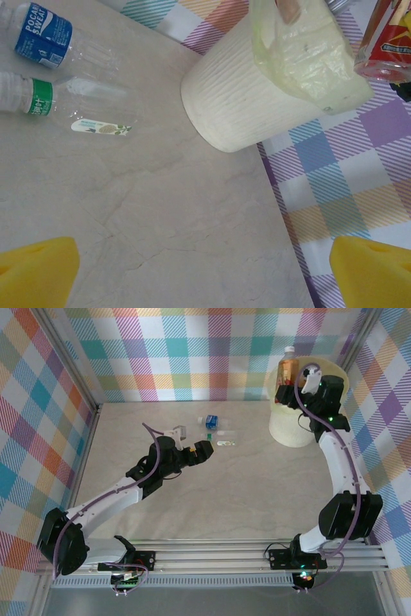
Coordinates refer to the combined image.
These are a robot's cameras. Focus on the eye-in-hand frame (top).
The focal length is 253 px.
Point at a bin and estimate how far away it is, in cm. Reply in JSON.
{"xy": [244, 96], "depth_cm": 44.4}
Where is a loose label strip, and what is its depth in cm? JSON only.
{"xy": [101, 128], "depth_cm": 32.7}
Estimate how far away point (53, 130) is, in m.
0.31
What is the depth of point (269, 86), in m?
0.41
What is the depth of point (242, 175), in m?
0.59
